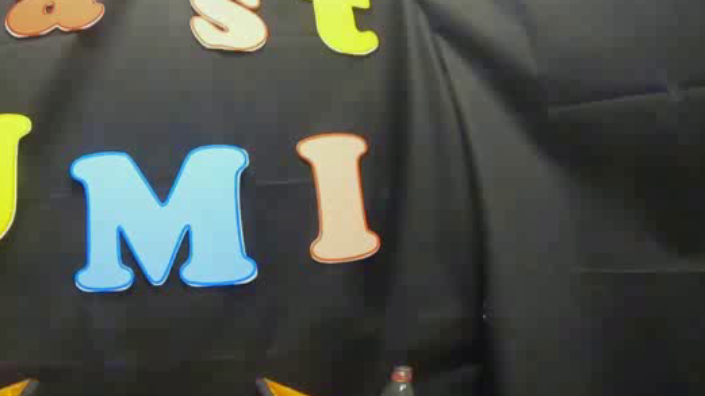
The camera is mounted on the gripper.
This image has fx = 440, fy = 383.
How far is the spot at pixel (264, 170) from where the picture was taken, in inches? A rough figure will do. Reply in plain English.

The estimated depth of the spot at pixel (264, 170) from the camera is 33 in.

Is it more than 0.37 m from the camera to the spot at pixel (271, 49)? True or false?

True.

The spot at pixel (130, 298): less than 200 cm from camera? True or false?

True.

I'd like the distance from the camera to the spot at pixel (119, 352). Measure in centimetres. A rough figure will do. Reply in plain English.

The estimated depth of the spot at pixel (119, 352) from the camera is 65 cm.

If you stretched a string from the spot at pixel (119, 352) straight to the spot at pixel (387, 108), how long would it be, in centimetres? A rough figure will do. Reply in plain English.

A straight line from the spot at pixel (119, 352) to the spot at pixel (387, 108) would be 82 cm long.

